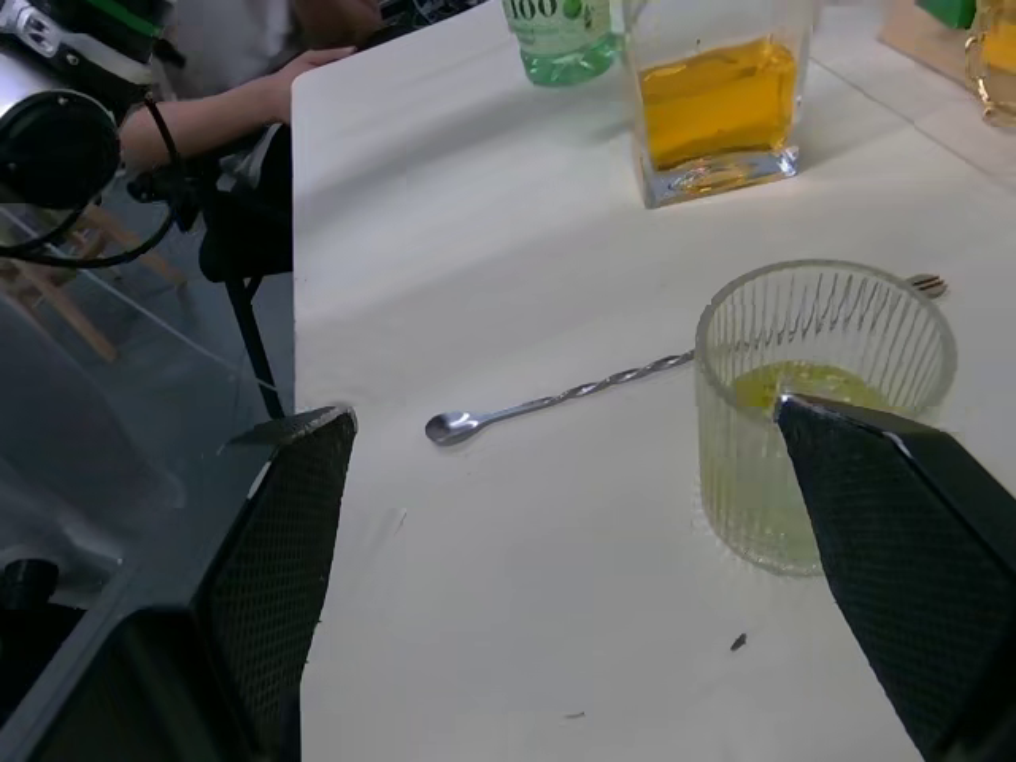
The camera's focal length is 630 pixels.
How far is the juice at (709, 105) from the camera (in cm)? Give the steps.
Physical size ≈ 7.8 cm
Edges: (646, 117), (794, 90)
Apparent size = √((794 − 646)² + (117 − 90)²) = 150 px
Depth = focal length × physical size / apparent size = 630 × 7.8 / 150 = 32.8 cm
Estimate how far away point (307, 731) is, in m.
0.232
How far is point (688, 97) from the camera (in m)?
0.334
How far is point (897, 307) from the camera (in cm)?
18.5
